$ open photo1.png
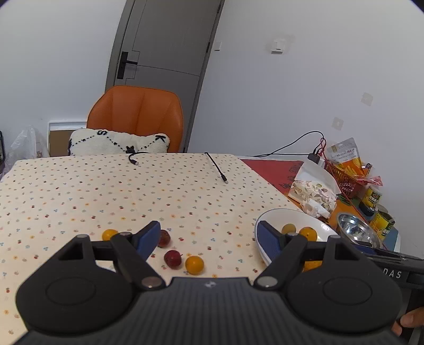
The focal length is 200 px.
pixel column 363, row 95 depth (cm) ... 62.9
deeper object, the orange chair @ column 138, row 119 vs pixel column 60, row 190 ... orange chair @ column 138, row 119
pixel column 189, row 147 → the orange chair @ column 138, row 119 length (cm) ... 112.1
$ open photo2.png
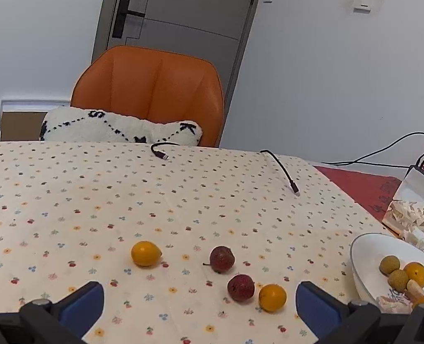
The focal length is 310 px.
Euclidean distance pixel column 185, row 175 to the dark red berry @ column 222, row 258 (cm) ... 21.3
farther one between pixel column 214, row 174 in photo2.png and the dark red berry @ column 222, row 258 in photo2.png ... pixel column 214, row 174 in photo2.png
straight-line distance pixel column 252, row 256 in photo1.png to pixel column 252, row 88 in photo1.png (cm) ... 119.9
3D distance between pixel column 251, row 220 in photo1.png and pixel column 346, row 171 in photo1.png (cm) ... 58.7
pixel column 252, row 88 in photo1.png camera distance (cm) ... 122.1
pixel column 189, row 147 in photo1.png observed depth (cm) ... 200.4
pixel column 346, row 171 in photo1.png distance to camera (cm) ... 68.6
